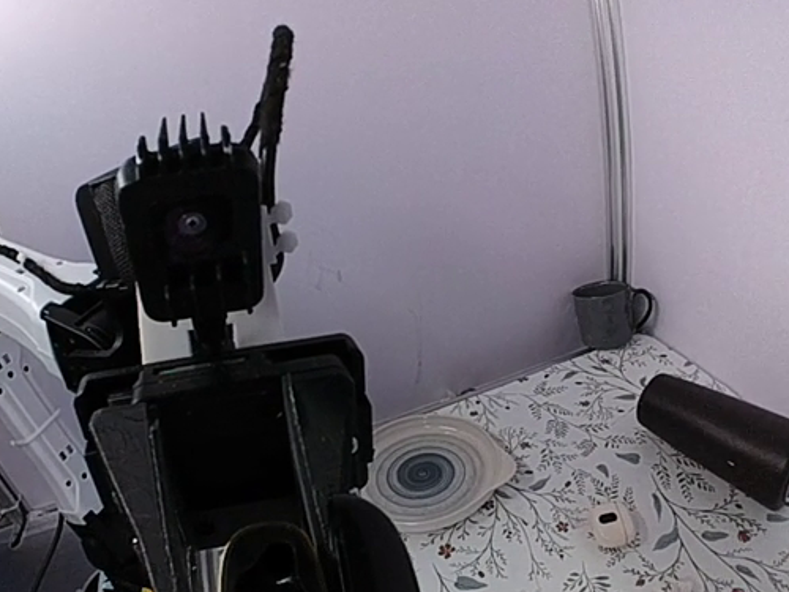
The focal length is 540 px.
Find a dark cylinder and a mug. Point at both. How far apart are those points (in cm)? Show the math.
Dark cylinder: pixel (745, 444), depth ≈ 47.4 cm
Mug: pixel (605, 303), depth ≈ 76.6 cm
Gap across the image ≈ 18.0 cm
Depth gap = 76.6 - 47.4 = 29.2 cm
Total distance = √(gap across the image² + depth gap²) = √(18.0² + 29.2²) = 34.3 cm
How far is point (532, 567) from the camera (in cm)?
50.4
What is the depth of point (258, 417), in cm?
16.7
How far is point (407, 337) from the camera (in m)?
0.767
